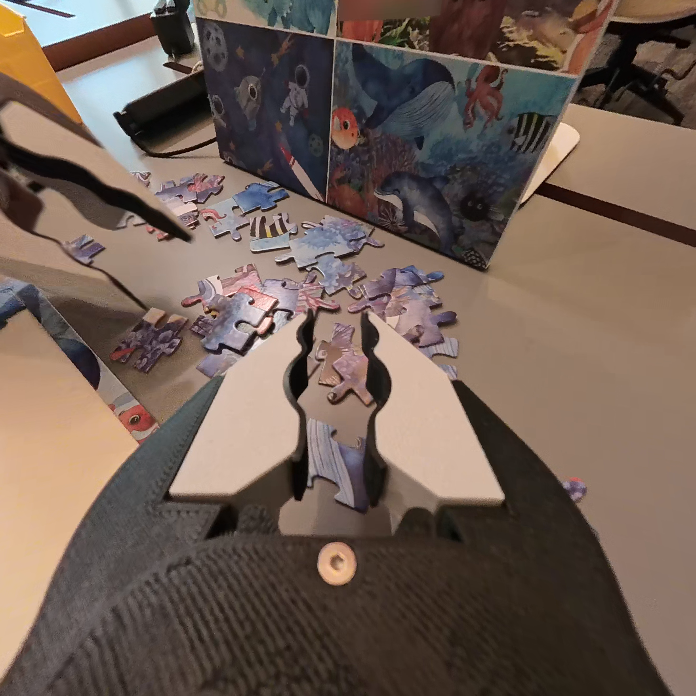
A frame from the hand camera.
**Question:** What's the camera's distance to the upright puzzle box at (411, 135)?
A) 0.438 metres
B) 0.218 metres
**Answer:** B) 0.218 metres

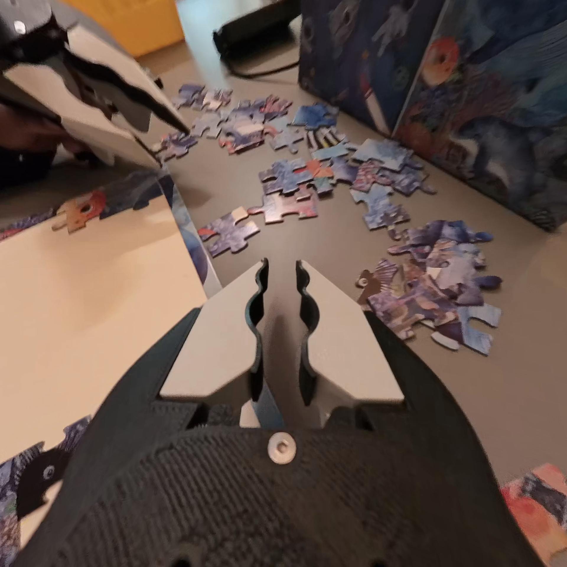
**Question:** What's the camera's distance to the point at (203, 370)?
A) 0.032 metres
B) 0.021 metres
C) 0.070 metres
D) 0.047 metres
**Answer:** C) 0.070 metres

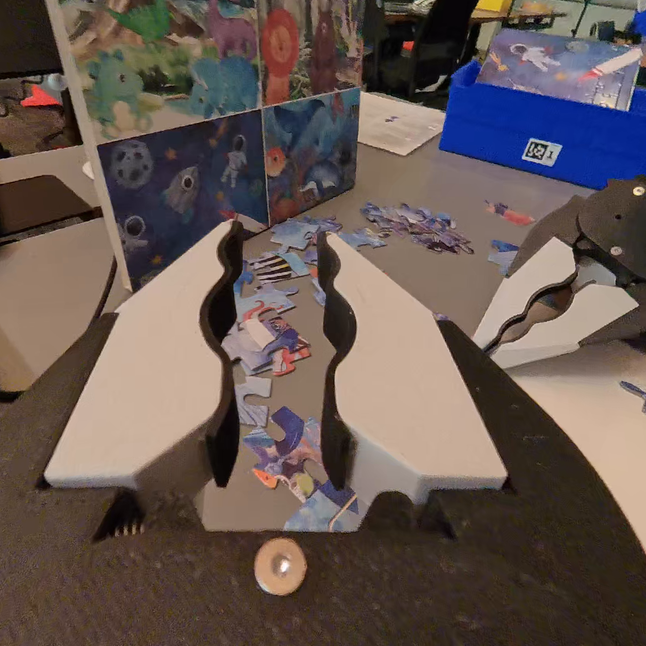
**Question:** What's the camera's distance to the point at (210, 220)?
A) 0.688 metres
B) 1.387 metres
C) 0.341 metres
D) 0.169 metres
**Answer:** C) 0.341 metres

